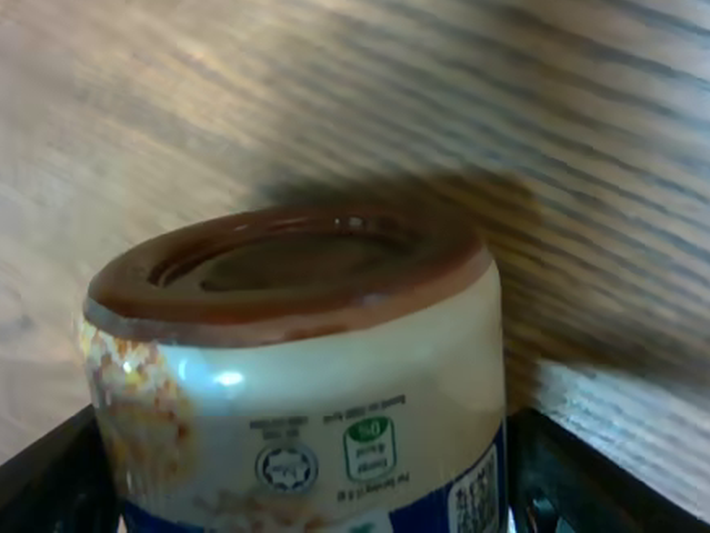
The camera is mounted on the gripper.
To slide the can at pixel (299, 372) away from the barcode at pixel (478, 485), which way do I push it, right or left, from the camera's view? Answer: left
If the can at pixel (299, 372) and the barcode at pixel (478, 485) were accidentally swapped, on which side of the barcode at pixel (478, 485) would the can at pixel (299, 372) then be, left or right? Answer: right
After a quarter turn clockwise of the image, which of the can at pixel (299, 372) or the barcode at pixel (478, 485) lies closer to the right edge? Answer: the can
